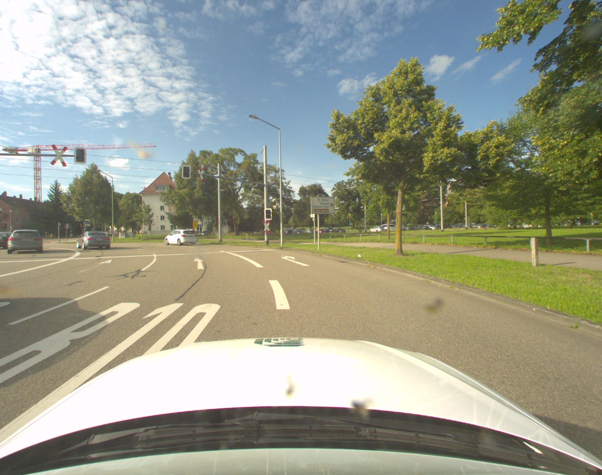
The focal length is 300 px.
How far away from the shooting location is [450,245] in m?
19.6

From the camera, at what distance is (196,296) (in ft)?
21.2

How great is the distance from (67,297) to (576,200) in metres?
21.2

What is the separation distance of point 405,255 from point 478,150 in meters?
5.19

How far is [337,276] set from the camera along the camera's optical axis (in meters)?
9.33

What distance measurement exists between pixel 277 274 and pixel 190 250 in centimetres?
1299

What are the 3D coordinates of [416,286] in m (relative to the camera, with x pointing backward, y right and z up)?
(-7.90, 2.87, -1.20)

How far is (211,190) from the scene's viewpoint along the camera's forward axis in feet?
118

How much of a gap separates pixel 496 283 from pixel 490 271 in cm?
261

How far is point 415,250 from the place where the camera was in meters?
17.3

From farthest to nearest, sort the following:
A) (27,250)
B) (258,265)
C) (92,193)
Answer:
(92,193) > (27,250) > (258,265)

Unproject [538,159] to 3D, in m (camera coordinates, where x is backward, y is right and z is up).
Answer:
(-8.00, 5.90, 1.94)

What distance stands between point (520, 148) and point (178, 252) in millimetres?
21894

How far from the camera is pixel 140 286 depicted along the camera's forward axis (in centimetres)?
757

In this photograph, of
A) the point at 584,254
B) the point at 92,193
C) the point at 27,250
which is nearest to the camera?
the point at 584,254

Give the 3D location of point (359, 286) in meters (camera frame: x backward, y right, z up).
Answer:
(-7.76, 1.43, -1.22)

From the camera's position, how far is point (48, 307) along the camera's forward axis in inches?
211

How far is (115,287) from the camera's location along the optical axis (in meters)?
7.28

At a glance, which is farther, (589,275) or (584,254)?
(584,254)

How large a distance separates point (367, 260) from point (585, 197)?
11092 mm

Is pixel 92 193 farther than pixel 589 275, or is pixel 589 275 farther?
pixel 92 193

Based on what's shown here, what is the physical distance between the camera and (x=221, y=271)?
33.8ft

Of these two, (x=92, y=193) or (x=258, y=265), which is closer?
(x=258, y=265)
